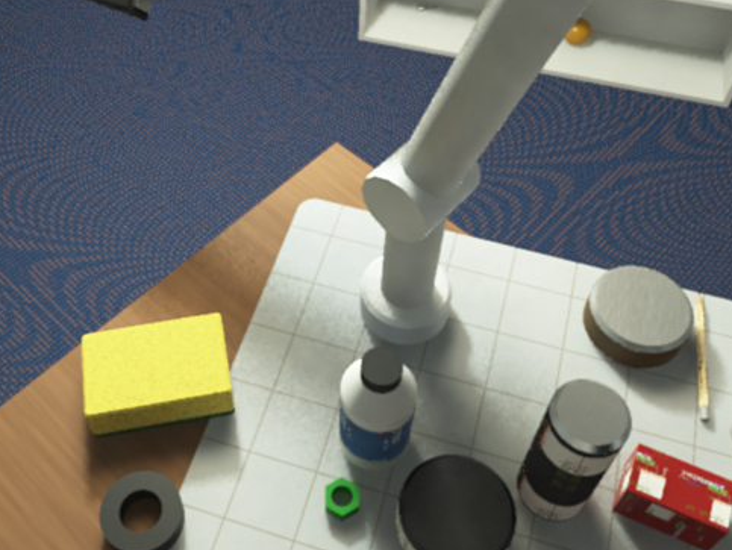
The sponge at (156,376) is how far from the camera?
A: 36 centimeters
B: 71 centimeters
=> B
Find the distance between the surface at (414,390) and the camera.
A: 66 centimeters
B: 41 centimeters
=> A
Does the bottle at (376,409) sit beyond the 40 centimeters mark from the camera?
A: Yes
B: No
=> A
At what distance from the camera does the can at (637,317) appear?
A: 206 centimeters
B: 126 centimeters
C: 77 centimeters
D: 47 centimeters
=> C
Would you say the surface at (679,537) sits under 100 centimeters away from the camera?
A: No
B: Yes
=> B
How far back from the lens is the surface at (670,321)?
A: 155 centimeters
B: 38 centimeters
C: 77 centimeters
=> C
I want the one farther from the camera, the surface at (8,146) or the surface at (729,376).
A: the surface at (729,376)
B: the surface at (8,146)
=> B
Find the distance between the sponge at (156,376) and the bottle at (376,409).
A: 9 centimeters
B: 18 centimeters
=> B
